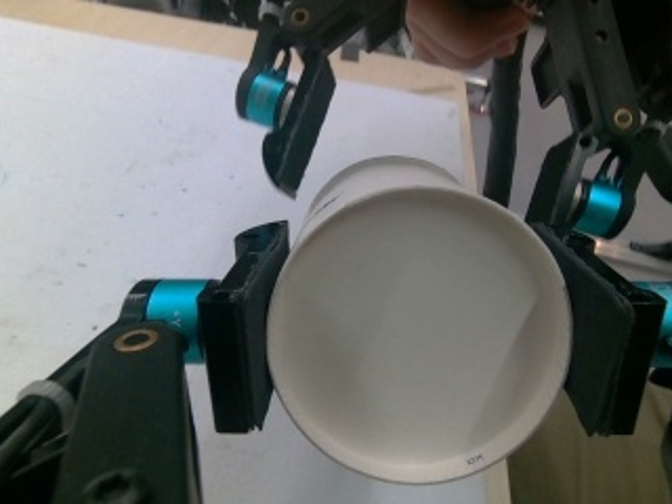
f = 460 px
Prompt: So is the point at x=297, y=43 further from the camera than 20 cm, would you say? Return a boolean.
Response: false

Prompt: If you measured from the camera, would the point at x=484, y=423 or the point at x=131, y=215 be closer?
Response: point at x=484, y=423

Prompt: how far between the point at x=484, y=423 and the point at x=404, y=244
I need it in cm. Leave out the unit.
Response: 3.7

Prompt: How far off is the point at x=400, y=360 from whoever took this picture? I need it in cm. Leave out the unit.
Response: 8.0

Prompt: Taking depth into account, what's the distance between the point at x=297, y=43 and the point at x=143, y=313? I need it in cm. Leave out the unit.
Response: 9.6

